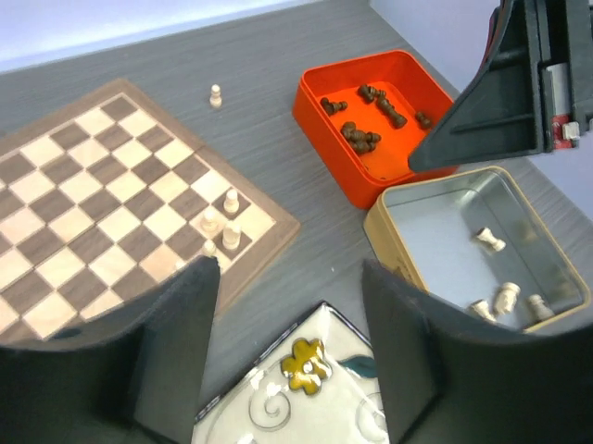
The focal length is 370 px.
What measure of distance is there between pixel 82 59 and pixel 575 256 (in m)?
0.69

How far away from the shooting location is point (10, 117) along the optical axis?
0.41 meters

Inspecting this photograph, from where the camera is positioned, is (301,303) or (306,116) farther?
(306,116)

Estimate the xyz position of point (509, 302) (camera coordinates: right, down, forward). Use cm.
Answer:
(23.4, 8.6, 39.8)

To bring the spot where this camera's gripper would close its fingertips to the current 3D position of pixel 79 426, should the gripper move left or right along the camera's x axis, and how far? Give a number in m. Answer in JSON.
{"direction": "left", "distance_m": 0.032}

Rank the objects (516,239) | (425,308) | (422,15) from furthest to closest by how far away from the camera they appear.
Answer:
(422,15) → (516,239) → (425,308)

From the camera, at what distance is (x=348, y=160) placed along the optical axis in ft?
1.35

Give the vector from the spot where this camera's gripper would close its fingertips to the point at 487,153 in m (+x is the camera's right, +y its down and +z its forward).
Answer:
(0.128, -0.065, 0.087)

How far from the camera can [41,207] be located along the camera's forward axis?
1.112 feet

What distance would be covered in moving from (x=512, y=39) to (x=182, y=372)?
0.818ft

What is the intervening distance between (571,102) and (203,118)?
1.244 ft

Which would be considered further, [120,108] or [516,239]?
[516,239]

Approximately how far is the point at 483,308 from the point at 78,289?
1.319 ft

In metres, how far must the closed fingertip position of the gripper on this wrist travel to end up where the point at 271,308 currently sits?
0.23

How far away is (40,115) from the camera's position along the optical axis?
414 millimetres

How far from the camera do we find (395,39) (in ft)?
2.05

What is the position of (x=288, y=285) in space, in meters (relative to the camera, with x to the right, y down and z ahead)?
(-0.009, 0.064, 0.377)

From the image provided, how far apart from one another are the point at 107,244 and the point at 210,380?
0.16 meters

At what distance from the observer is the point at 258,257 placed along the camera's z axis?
0.36m

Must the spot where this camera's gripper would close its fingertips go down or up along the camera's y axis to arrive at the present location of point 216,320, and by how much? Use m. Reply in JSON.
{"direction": "down", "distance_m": 0.073}

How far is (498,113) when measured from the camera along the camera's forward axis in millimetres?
229

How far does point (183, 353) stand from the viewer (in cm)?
10.3

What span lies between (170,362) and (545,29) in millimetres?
251

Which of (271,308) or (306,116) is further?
(306,116)

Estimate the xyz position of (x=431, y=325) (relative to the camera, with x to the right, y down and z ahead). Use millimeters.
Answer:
(30, 23, 82)

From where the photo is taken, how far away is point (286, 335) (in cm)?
33.7

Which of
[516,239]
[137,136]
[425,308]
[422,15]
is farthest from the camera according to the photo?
[422,15]
